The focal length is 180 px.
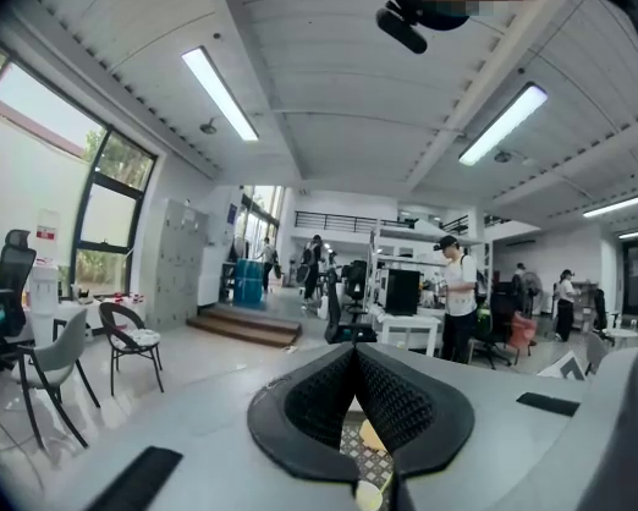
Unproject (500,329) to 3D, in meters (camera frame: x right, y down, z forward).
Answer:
(2.471, 1.066, 1.723)

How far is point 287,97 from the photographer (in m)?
1.590

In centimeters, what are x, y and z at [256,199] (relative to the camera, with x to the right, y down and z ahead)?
(-182.2, -157.5, 513.3)

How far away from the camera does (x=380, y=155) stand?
7.751 ft

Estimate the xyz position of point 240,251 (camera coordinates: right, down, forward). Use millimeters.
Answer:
(-1940, -102, 4460)

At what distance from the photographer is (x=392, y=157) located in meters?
2.326

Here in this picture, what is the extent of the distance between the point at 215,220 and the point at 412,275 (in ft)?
12.778

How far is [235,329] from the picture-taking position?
2.568 m

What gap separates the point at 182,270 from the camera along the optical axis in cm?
255.7

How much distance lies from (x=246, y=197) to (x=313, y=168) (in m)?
2.657

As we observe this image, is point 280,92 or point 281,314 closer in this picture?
point 280,92

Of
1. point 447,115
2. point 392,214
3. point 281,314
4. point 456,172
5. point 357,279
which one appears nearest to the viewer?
point 447,115

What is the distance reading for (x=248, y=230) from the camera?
5056 mm

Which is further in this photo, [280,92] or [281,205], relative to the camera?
[281,205]

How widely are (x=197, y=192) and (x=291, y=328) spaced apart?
297.0 centimetres

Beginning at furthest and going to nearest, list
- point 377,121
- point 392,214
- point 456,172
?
point 392,214 > point 456,172 > point 377,121

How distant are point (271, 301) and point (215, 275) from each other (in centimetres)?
133.6

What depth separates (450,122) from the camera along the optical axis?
4.422 feet

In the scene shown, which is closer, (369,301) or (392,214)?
(369,301)

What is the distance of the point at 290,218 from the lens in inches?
212.30

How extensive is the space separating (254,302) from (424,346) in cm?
324.8

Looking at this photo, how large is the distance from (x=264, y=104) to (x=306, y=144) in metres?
0.959

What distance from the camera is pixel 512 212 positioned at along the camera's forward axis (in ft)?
8.107
